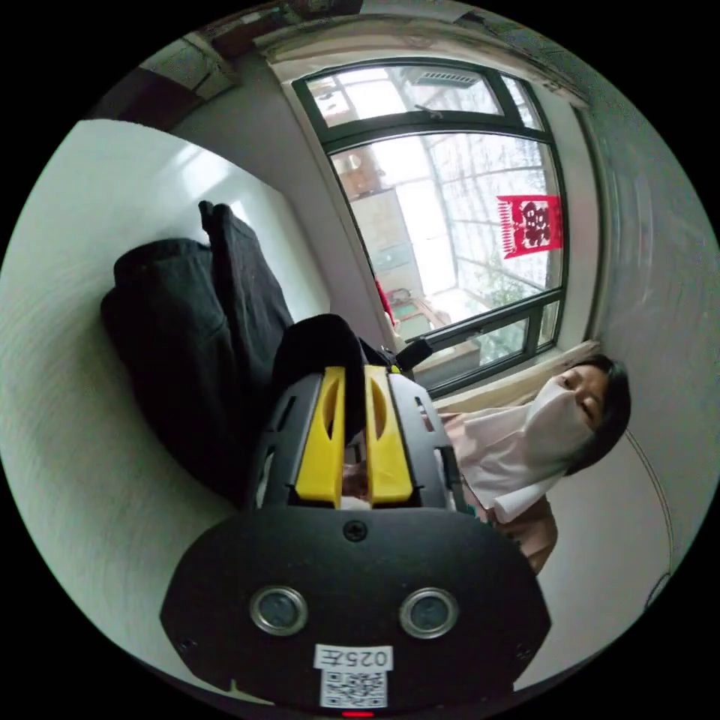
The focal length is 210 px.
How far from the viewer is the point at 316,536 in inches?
1.72
